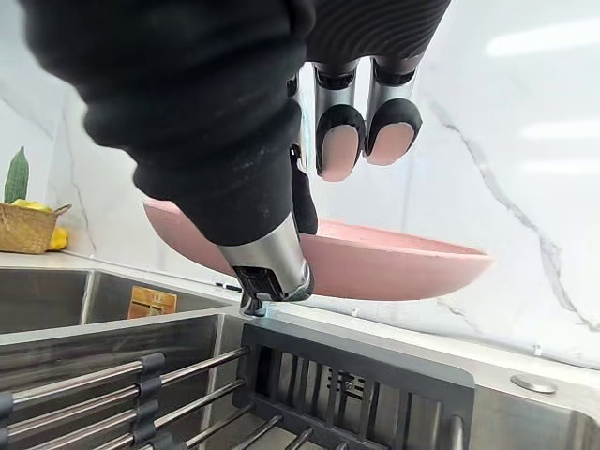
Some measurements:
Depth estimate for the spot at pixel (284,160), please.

approx. 6.8 centimetres

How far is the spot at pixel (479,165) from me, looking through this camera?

approx. 35.3 centimetres

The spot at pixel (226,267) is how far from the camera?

approx. 12.0 centimetres

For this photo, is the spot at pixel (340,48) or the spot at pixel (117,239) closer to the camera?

the spot at pixel (340,48)

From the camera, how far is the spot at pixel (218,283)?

approx. 54.8 centimetres

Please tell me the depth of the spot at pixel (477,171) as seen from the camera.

approx. 35.3 centimetres

